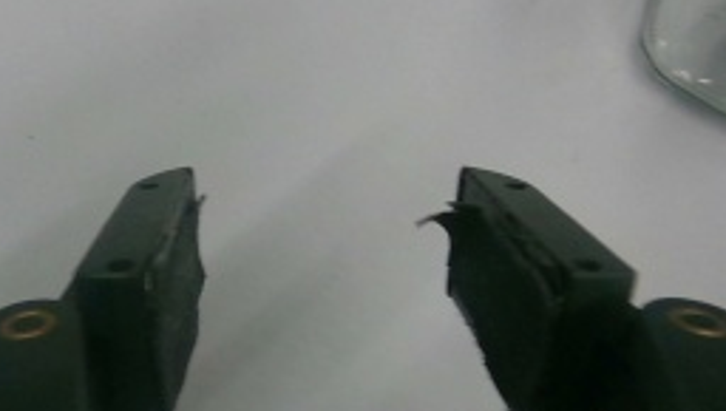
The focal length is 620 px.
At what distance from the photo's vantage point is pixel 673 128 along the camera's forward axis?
0.643 feet

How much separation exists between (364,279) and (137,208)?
7.5 centimetres

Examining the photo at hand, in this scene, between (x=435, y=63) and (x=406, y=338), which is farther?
(x=435, y=63)

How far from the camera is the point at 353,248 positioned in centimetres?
15.6

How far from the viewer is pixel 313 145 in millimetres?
160

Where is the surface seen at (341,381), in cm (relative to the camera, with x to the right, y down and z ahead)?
(-0.5, 4.2, 14.5)

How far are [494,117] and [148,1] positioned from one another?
99 mm

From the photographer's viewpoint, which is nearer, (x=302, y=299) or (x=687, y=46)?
(x=302, y=299)

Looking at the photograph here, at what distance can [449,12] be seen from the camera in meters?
0.184

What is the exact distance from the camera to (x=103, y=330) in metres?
0.073

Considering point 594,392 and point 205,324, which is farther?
point 205,324

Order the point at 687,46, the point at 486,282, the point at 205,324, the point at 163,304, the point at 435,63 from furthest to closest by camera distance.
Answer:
the point at 687,46
the point at 435,63
the point at 205,324
the point at 486,282
the point at 163,304

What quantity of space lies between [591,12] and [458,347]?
11.3 cm

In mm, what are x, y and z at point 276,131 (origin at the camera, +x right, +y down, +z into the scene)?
(-23, -19, 159)

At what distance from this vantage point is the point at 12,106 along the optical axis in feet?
0.460

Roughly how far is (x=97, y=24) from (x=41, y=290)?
0.070 meters

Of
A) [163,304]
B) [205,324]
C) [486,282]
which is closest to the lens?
[163,304]

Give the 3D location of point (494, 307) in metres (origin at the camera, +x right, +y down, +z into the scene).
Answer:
(0.020, 0.016, 0.096)

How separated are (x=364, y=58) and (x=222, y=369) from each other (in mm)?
91

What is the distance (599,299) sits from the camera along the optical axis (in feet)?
0.262

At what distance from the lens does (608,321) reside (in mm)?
81

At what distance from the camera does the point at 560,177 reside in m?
0.180

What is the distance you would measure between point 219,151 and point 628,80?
0.409 feet
